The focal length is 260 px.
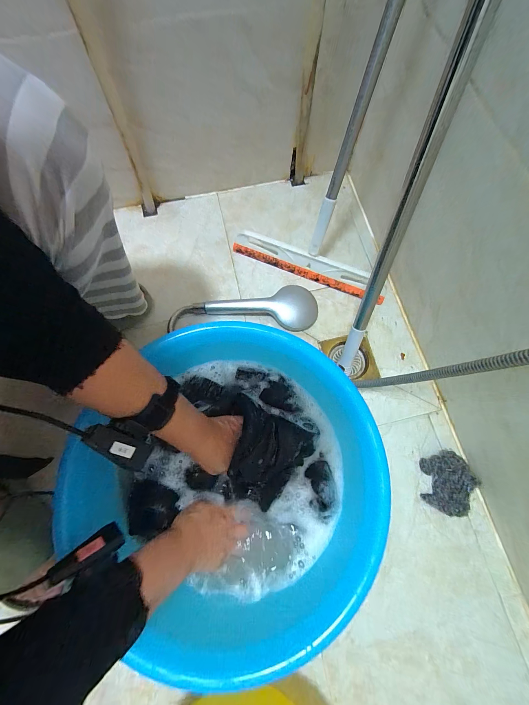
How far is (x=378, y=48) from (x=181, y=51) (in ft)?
0.859

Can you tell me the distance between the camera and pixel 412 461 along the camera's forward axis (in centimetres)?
46.9

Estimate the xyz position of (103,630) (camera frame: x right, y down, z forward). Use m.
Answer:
(-0.145, 0.251, 0.235)

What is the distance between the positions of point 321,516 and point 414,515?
195 mm

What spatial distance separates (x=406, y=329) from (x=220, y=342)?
393mm

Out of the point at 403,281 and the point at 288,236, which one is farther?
the point at 288,236

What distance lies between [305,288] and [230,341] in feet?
0.784

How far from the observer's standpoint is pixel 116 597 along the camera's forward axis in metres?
0.253

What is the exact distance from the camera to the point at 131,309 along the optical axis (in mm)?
451

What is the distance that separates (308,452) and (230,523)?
15.5cm

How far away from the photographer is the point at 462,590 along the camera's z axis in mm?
420

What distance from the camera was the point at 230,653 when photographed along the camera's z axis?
29.7cm

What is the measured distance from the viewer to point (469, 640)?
0.405 m

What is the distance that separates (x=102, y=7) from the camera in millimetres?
318

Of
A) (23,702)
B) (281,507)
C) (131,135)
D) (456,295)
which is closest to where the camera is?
(23,702)

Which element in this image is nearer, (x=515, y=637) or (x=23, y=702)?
(x=23, y=702)

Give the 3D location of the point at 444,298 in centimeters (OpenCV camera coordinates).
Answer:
(30.7, -9.1, 44.2)

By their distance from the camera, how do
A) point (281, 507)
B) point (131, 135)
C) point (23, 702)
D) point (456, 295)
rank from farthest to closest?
point (131, 135) → point (456, 295) → point (281, 507) → point (23, 702)

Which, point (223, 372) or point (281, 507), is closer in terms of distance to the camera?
point (281, 507)

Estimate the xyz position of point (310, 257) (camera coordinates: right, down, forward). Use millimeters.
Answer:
(92, -191, 523)

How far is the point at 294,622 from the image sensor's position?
1.029ft

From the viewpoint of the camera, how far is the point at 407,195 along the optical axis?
0.292 m

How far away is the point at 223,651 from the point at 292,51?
2.877 ft
